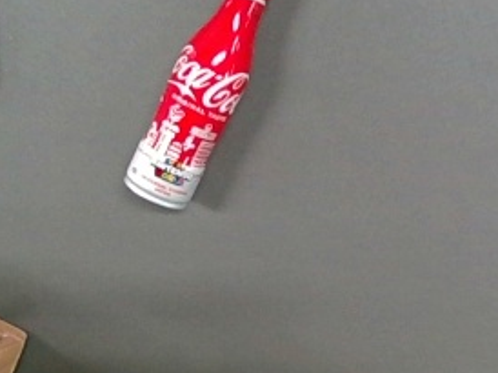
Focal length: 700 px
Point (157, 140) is 51 mm above the table.
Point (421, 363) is 0 mm above the table.
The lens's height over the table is 556 mm.
